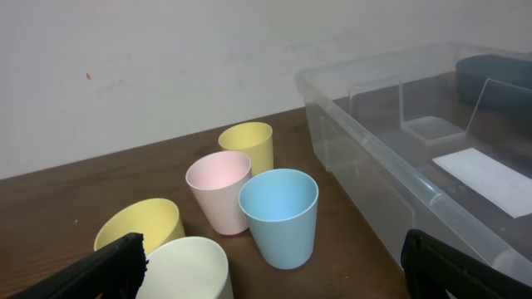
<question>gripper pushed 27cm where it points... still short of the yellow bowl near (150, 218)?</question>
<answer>No</answer>
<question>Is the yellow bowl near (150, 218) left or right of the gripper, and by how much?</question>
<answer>12.2cm to the left</answer>
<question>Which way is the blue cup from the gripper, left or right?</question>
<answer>Right</answer>
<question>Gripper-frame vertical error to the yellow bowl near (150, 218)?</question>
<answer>11.6cm down</answer>
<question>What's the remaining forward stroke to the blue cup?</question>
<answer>17.4cm</answer>
